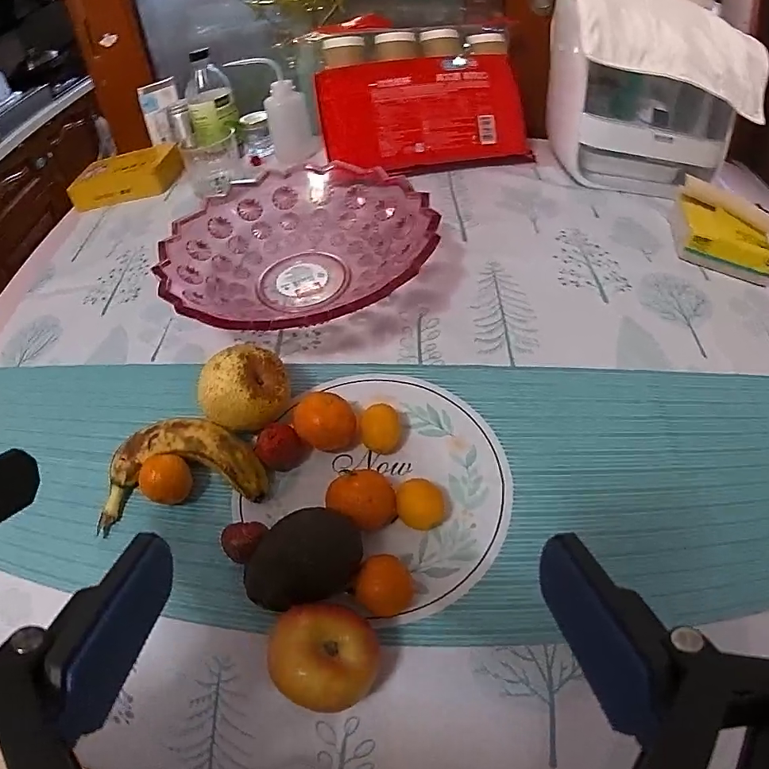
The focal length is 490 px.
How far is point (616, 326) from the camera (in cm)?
42.1
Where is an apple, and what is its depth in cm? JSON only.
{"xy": [325, 655], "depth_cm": 23.4}
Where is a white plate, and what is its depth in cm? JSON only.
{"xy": [466, 490], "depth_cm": 34.0}
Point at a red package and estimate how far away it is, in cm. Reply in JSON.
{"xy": [423, 113], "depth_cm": 54.8}
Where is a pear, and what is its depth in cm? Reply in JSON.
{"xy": [244, 387], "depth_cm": 34.0}
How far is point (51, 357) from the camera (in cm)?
47.2
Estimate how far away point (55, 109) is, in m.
1.315
